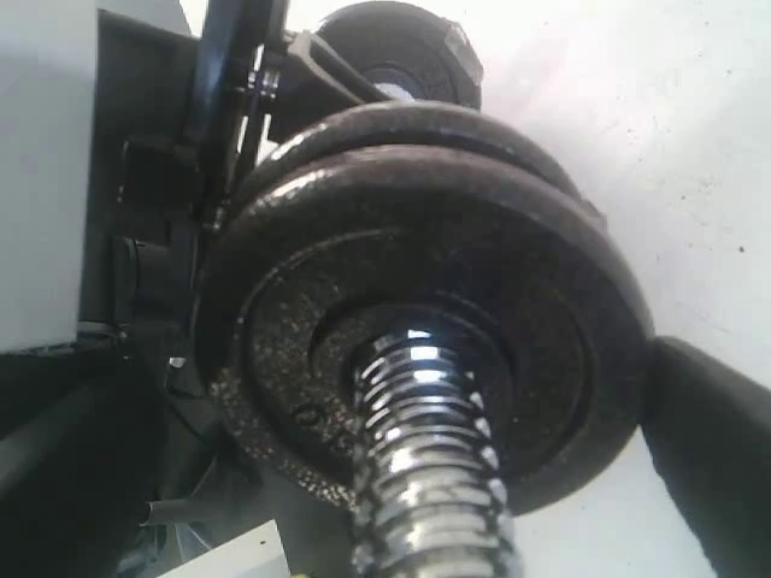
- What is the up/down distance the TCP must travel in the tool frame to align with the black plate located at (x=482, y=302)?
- 3 centimetres up
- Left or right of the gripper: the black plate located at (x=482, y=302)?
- right
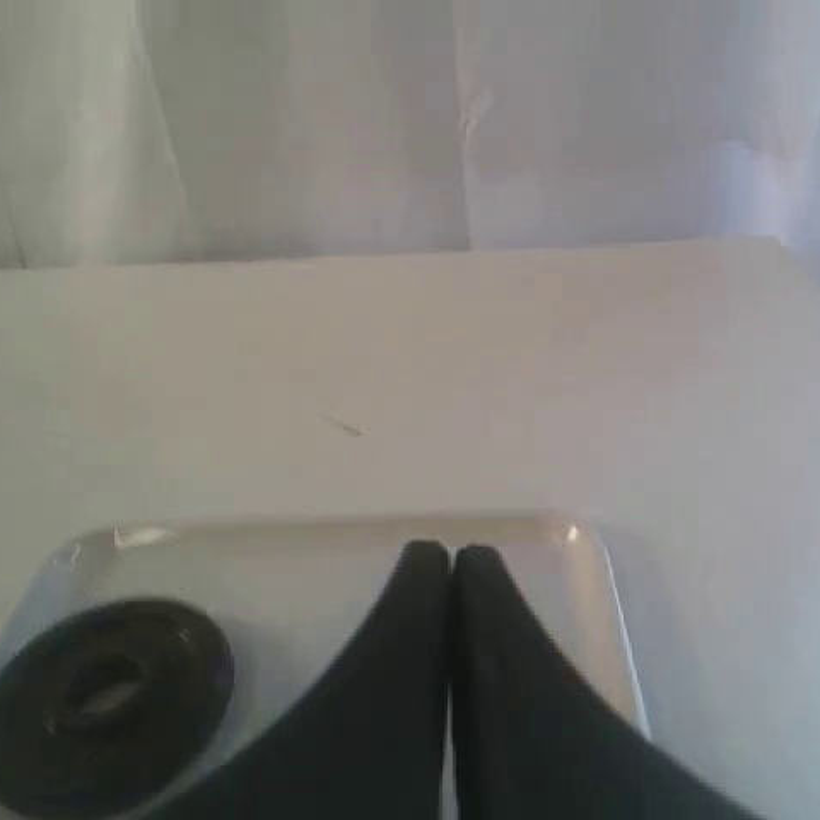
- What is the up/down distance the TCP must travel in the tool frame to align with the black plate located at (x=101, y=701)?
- 16 centimetres down
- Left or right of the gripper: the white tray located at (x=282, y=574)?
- left
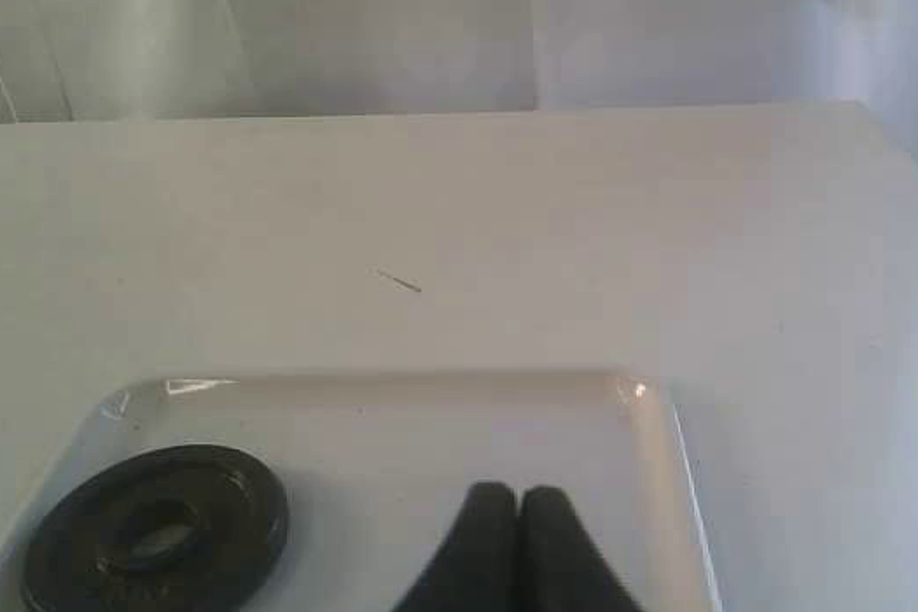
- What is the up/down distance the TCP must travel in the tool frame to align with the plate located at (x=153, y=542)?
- 12 centimetres down
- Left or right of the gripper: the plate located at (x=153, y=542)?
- left
